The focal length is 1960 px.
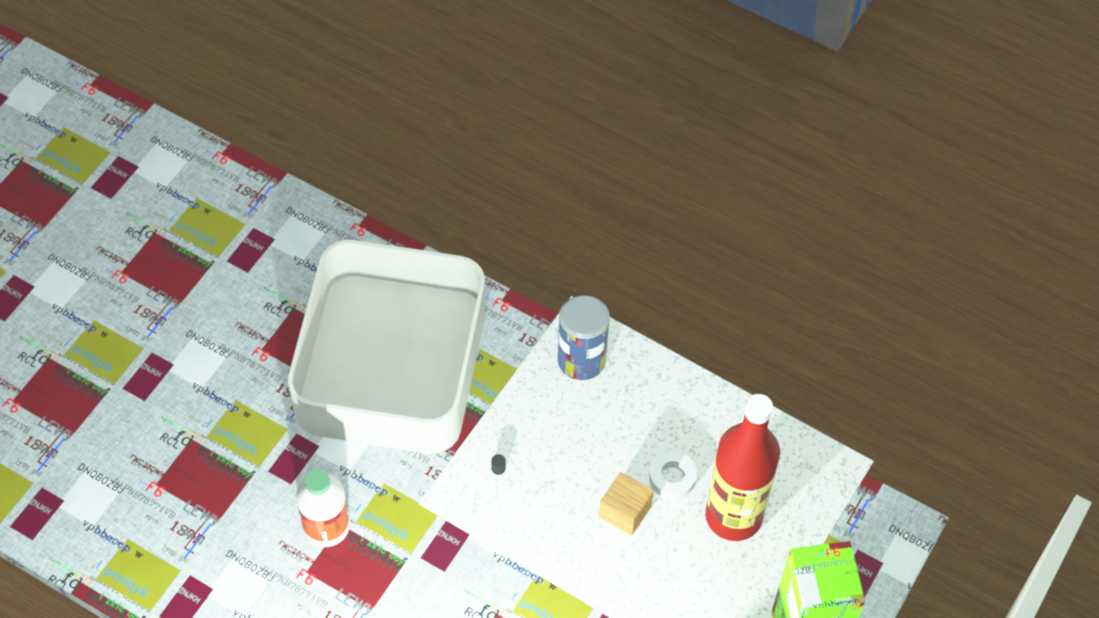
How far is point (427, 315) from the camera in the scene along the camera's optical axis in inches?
105.93

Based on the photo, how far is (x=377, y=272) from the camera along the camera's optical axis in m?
2.705

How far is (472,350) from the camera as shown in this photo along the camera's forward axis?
260.1 cm

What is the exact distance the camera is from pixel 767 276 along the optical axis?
3771 millimetres

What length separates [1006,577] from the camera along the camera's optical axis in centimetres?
345.7

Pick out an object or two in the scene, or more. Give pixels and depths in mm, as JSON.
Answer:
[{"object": "bottle", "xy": [323, 508], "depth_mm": 2430}, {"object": "can", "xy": [582, 337], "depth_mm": 2542}]

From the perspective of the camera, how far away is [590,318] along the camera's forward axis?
2553 mm

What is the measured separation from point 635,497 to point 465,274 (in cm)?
40.3

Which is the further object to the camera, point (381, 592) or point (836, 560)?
point (381, 592)

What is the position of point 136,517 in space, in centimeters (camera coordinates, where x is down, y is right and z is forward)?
(26.9, -53.4, 253.0)

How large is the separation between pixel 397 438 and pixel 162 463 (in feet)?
1.021

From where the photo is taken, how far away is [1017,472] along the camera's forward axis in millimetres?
3564

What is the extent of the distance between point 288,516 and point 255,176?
0.541m

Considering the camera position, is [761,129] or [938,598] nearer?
[938,598]

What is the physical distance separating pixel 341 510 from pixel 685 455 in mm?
457

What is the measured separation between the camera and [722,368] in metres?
3.664

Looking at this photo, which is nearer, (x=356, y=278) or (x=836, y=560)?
(x=836, y=560)

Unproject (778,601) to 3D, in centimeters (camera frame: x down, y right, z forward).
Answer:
(36.3, 28.3, 242.0)
